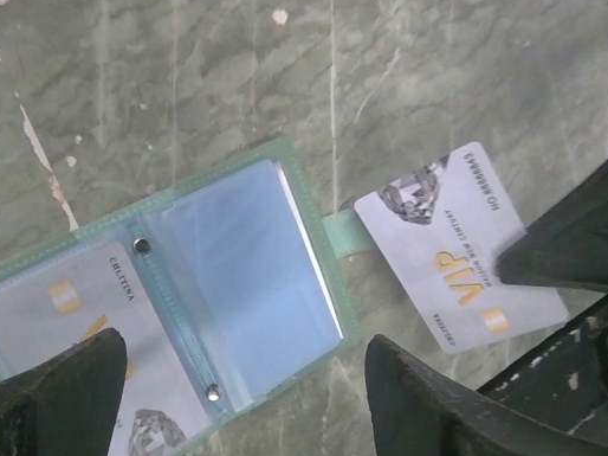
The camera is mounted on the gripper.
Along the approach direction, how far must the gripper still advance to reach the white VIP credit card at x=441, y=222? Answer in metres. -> 0.066m
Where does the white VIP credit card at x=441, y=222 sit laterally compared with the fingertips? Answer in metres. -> 0.076m right
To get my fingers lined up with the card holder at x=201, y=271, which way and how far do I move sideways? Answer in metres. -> 0.020m left
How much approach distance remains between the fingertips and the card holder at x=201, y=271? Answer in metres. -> 0.053m
